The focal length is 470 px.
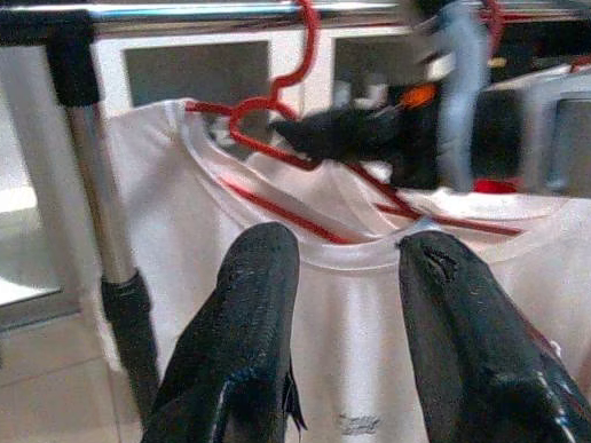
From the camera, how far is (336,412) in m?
0.41

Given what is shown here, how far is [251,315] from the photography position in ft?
0.23

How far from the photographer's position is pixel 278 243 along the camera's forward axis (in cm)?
8.8

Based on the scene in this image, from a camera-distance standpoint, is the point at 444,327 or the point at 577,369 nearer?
the point at 444,327

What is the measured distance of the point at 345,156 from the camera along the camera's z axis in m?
0.26

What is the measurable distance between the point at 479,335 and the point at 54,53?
0.24 m

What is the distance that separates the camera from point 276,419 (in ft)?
0.20

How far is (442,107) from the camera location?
0.736 ft

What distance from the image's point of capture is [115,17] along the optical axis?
0.23m

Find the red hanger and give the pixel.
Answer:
(280, 108)

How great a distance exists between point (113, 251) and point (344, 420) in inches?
9.75

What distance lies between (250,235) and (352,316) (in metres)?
0.27

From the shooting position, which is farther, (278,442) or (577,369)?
(577,369)

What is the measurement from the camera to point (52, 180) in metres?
0.96

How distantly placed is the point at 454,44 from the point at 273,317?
0.20 meters

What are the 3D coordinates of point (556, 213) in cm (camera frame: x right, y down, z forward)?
(20.9, -0.6, 36.8)

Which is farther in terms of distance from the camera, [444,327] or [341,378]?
[341,378]

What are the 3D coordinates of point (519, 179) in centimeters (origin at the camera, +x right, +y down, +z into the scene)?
(10.6, -2.0, 21.8)
